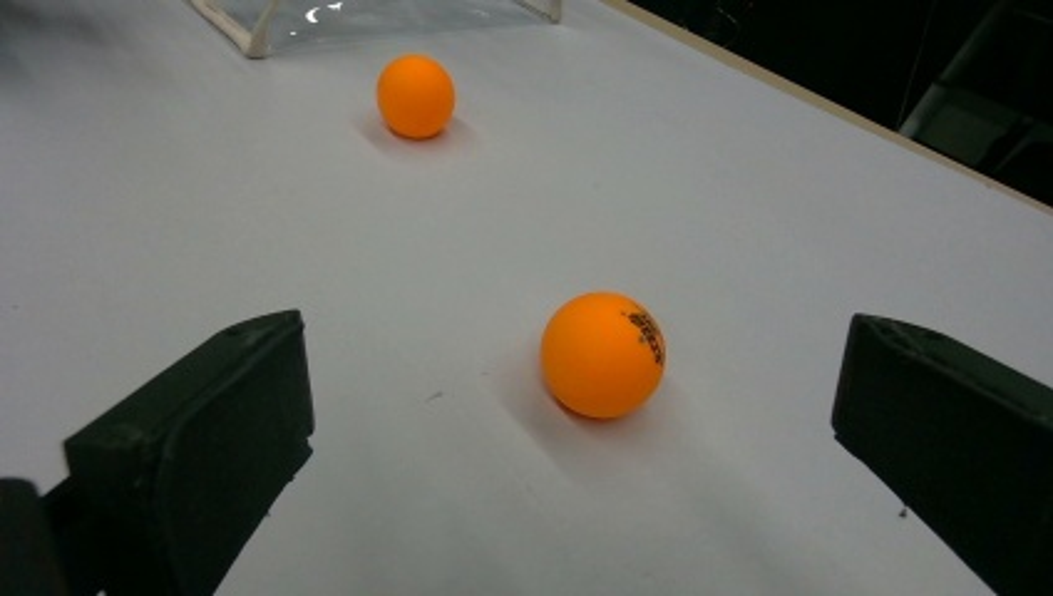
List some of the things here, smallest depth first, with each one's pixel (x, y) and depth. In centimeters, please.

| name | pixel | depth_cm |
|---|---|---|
| orange ping pong ball | [602, 353] | 15.7 |
| orange ping pong ball | [415, 98] | 26.0 |

